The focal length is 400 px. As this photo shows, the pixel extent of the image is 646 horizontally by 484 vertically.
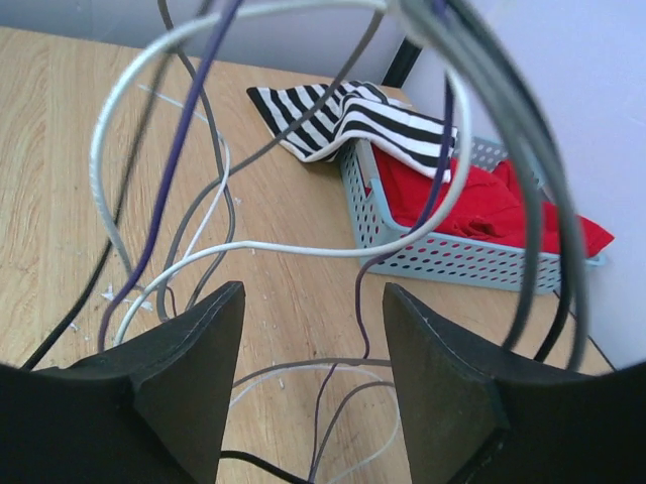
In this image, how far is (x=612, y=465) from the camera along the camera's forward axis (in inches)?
1.58

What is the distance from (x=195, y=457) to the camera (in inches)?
3.56

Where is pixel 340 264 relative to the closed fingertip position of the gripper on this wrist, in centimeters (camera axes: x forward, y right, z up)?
(27.1, 2.2, -0.4)

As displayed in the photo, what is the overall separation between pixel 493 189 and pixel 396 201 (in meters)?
0.136

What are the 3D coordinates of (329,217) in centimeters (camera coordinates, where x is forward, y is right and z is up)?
(45.9, 0.5, 3.1)

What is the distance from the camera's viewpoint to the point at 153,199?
385mm

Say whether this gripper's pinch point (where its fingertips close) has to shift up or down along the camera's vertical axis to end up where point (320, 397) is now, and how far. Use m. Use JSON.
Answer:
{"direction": "down", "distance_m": 0.106}

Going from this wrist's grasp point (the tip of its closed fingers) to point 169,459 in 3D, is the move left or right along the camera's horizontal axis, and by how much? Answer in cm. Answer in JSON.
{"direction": "left", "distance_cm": 2.4}

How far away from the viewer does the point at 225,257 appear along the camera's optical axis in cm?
37.2

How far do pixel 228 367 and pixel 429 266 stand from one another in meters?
0.333

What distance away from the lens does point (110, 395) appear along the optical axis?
0.174 ft

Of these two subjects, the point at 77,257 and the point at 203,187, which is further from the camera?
the point at 203,187

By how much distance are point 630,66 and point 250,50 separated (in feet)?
1.748

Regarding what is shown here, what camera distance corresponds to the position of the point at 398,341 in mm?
124

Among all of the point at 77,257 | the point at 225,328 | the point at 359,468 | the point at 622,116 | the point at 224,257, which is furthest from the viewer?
the point at 622,116

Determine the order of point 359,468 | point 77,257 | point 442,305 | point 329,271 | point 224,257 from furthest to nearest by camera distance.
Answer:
point 442,305 > point 329,271 > point 224,257 > point 77,257 > point 359,468

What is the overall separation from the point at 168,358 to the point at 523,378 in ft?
0.210

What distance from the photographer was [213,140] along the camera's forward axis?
453mm

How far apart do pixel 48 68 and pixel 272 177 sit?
28.3cm

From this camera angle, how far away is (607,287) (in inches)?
19.74

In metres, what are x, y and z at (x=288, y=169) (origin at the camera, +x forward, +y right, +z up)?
(0.488, -0.045, 0.091)

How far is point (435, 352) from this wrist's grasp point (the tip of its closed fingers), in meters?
0.070

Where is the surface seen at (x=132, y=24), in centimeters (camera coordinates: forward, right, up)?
(56.2, -27.6, 31.5)

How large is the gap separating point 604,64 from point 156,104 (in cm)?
55.3

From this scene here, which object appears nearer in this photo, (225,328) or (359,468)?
(225,328)

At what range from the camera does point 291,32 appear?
657 mm

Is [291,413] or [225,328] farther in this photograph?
[291,413]
